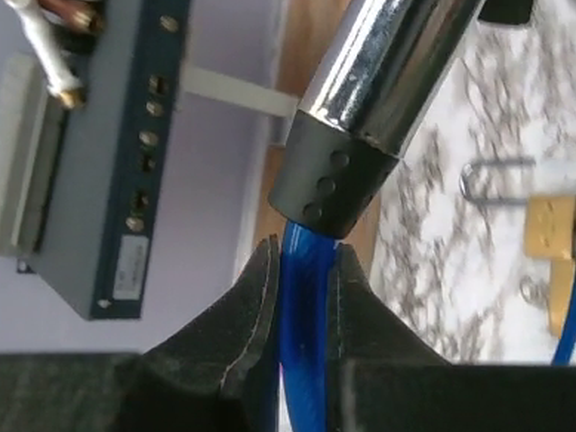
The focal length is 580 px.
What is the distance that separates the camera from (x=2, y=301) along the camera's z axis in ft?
2.272

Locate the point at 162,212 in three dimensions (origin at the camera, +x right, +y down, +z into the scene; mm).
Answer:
(-170, -6, 810)

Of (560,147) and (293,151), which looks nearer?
(293,151)

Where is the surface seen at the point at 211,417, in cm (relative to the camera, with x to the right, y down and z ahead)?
(-0.7, 2.0, 5.9)

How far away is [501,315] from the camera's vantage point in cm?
54.5

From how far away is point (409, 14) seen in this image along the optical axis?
112 mm

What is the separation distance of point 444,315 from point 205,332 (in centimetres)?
54.0

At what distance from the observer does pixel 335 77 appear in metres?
0.118

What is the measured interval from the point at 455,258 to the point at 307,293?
0.491m

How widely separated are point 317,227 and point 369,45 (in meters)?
0.040

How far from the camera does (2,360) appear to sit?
3.6 cm

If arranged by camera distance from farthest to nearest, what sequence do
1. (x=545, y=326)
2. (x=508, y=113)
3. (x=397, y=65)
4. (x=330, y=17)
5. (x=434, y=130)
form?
1. (x=330, y=17)
2. (x=434, y=130)
3. (x=508, y=113)
4. (x=545, y=326)
5. (x=397, y=65)

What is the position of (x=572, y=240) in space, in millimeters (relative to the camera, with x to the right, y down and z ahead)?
(246, 22, 484)

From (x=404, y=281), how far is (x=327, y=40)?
1.100 ft

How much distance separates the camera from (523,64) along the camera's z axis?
547mm

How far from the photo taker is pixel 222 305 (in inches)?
4.02

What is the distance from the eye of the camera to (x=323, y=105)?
0.390 feet

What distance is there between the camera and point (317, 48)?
770 mm

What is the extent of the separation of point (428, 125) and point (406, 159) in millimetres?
46

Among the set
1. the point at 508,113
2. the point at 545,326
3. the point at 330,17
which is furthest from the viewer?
the point at 330,17

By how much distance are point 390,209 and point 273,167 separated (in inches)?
8.56

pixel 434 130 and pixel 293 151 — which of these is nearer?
pixel 293 151

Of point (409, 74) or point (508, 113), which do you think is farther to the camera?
point (508, 113)
